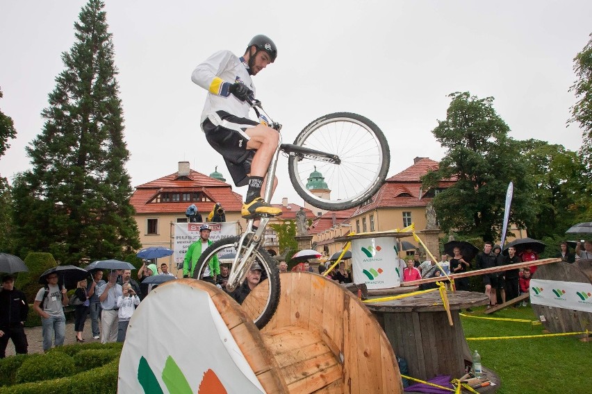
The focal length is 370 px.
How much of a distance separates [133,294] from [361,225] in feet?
156

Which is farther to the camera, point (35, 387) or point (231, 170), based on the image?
point (35, 387)

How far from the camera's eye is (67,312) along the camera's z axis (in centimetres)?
1745

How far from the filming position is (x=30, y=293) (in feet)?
58.5

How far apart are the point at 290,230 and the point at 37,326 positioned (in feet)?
119

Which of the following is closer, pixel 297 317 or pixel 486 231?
pixel 297 317

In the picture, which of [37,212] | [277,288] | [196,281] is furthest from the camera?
[37,212]

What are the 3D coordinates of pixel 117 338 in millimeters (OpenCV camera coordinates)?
(-4557, 3633, 9453)

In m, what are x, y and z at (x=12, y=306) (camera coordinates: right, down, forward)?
(-6.46, 2.51, 8.43)

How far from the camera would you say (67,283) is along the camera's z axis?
11656 millimetres

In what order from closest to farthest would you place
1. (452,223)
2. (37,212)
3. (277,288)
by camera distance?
1. (277,288)
2. (37,212)
3. (452,223)

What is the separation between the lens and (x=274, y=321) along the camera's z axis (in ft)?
11.2

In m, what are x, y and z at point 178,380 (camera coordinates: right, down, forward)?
(-0.68, 1.05, 2.12)

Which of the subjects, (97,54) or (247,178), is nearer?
(247,178)

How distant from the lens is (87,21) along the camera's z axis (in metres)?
35.5

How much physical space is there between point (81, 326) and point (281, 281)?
10.6 meters

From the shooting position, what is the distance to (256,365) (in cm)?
173

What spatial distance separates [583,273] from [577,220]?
28.5 m

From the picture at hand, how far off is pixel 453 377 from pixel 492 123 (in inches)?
1347

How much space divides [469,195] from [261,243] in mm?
35549

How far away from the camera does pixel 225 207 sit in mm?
44625

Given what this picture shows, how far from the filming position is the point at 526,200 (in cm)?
3322

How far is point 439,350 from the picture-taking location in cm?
594
